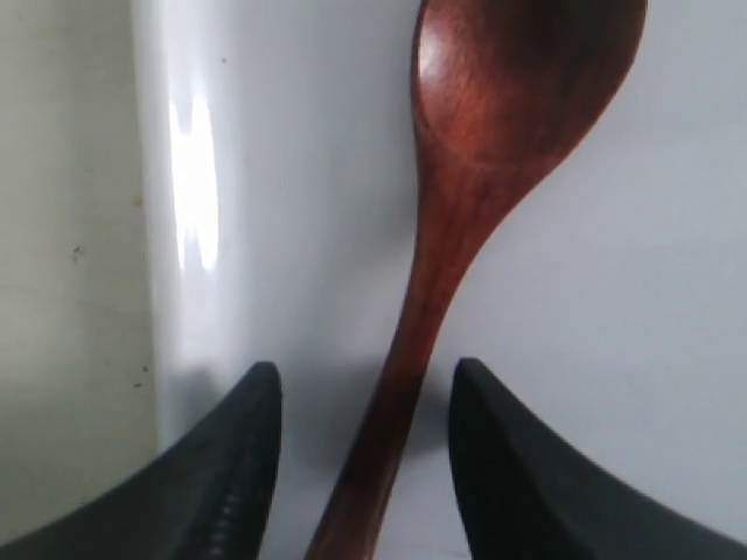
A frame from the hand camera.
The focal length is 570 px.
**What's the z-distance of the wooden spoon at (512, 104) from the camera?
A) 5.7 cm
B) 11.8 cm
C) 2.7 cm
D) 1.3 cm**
B

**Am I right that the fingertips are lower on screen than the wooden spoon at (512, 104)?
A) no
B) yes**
B

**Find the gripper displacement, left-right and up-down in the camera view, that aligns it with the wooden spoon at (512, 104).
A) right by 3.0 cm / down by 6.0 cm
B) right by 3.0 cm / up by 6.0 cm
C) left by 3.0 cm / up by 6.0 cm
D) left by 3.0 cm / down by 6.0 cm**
B

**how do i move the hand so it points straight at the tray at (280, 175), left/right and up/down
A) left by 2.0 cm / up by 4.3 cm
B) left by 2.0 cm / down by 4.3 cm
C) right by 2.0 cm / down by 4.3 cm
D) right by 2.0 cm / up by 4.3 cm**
A

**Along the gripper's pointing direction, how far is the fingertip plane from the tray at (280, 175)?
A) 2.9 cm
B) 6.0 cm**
A

